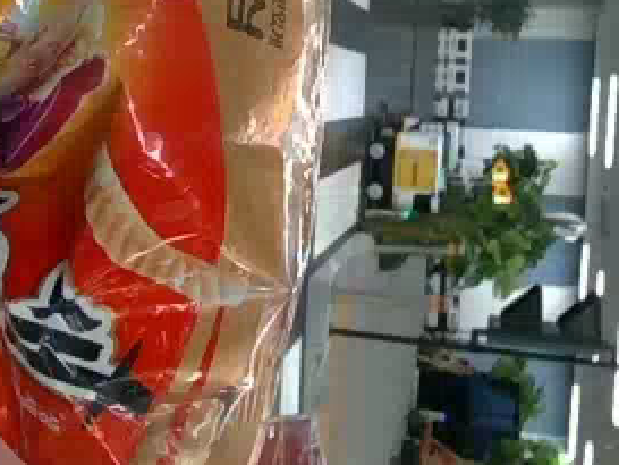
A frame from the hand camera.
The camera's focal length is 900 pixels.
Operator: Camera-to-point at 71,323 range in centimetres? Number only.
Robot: 15.4
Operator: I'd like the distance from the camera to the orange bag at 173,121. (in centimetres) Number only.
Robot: 14.8
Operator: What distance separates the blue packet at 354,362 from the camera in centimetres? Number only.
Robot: not found
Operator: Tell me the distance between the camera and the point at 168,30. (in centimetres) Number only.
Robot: 14.6
